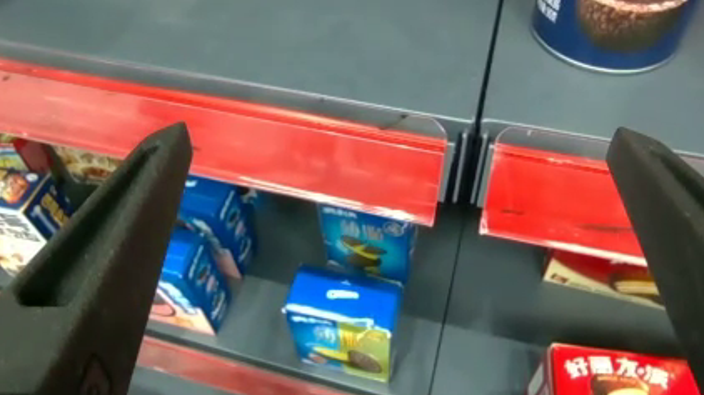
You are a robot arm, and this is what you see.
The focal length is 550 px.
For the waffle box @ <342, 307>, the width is nine centimetres.
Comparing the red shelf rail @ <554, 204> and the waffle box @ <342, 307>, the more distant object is the waffle box.
